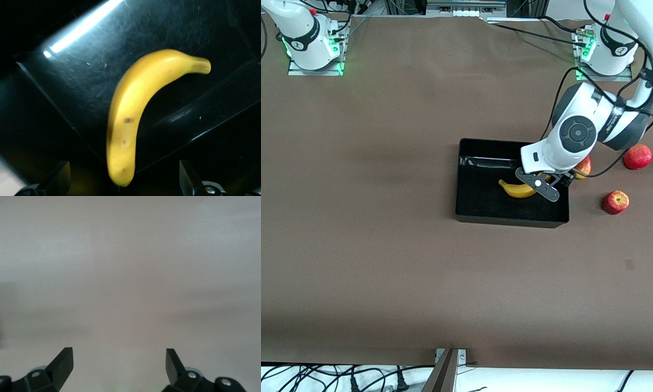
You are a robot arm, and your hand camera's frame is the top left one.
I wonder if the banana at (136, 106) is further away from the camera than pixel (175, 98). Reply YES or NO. NO
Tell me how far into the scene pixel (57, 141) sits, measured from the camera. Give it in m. 0.203 meters
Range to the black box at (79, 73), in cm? 22.1 centimeters
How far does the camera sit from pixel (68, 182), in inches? 5.9 inches
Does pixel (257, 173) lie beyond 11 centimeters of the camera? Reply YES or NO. YES
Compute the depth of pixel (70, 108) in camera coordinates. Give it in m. 0.233 meters
